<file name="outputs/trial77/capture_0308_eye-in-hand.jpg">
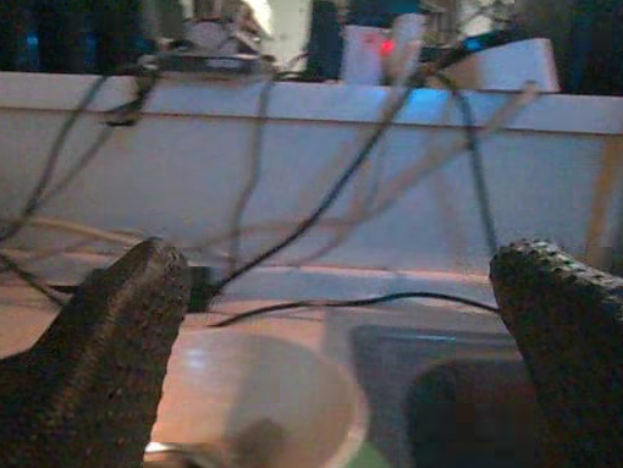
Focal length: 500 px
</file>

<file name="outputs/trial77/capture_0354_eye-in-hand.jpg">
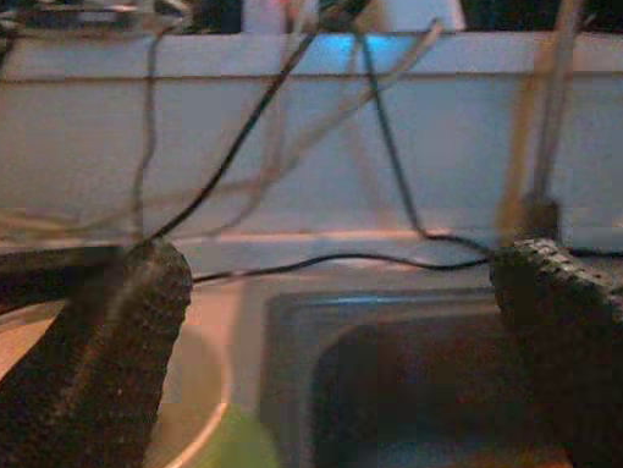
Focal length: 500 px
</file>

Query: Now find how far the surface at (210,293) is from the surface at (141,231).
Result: 9.5 centimetres.
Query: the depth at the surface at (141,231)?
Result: 48.2 centimetres.
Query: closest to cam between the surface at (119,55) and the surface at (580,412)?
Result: The surface at (580,412).
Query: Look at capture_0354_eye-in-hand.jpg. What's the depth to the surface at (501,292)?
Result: 10.0 centimetres.
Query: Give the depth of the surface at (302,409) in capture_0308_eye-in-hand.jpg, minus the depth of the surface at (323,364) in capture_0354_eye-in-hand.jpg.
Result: -7.4 centimetres.
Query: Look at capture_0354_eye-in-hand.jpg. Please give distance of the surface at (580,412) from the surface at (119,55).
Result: 44.4 centimetres.
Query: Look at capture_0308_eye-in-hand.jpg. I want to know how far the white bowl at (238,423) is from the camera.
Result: 30.5 centimetres.
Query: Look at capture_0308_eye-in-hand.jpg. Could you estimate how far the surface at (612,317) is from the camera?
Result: 6.9 centimetres.
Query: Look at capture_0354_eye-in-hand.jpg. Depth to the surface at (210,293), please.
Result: 46.4 centimetres.
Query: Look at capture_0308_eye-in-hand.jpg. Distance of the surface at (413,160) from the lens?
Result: 49.0 centimetres.
